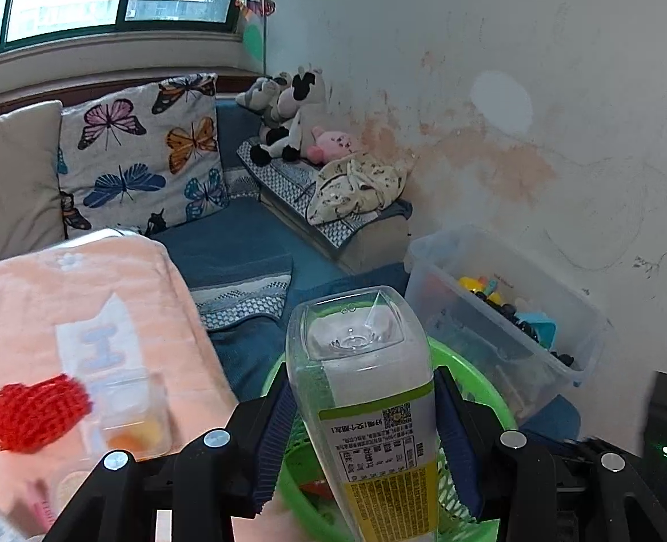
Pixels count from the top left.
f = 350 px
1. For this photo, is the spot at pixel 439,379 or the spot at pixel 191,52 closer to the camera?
spot at pixel 439,379
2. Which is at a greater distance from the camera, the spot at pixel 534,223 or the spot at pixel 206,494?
spot at pixel 534,223
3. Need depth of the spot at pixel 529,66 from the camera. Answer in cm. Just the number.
65.4
